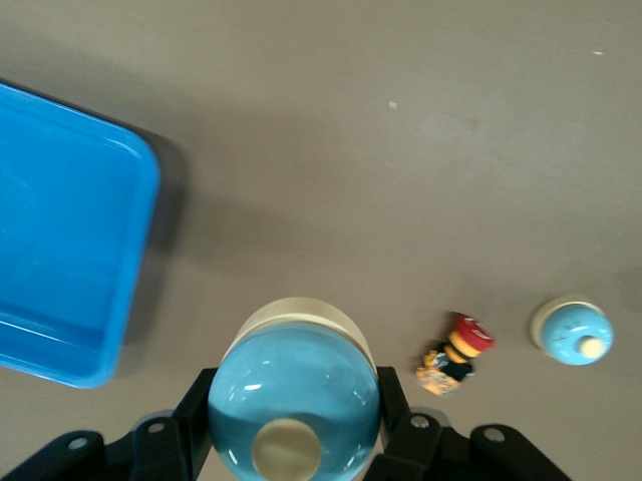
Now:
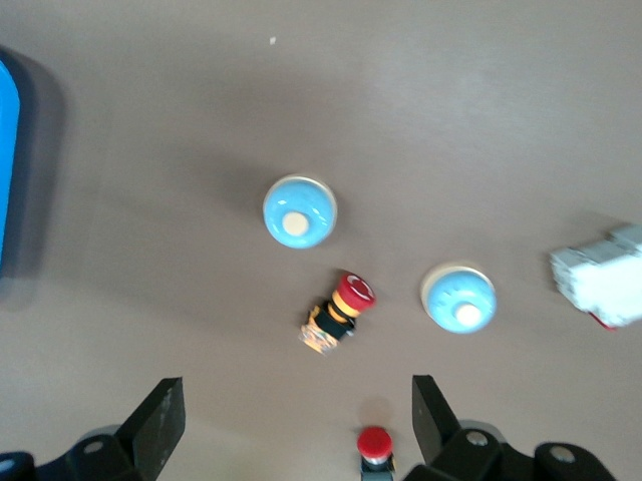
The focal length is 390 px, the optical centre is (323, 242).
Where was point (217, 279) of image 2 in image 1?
hidden
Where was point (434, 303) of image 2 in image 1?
[551, 338]
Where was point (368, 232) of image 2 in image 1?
[480, 275]
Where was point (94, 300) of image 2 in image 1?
[206, 360]
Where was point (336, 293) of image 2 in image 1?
[455, 336]
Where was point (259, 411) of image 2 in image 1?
hidden
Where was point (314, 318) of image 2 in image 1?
[431, 362]
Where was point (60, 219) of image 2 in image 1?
[178, 284]
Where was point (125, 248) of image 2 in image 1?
[241, 307]
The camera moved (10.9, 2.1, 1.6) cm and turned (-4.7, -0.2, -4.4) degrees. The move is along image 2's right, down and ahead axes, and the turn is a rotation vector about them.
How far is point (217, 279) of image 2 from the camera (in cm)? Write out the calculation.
In image 1: hidden, so can't triangulate
Estimated depth ~ 38.4 cm
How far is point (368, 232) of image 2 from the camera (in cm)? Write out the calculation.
In image 1: (480, 275)
Lens distortion: small
With the camera's turn undone = (480, 275) rotated by (4.7, 0.2, 4.4) degrees = (479, 255)
Parallax in x = 479 - 368 = 111 px
Pixels from centre = 479 - 323 = 156 px
Depth = (focal length * move right - pixels from centre * move ahead) / parallax = (390 * 10.9 - 156 * 1.6) / 111 = (4251 - 249.6) / 111 = 4001.4 / 111 = 36.0 cm
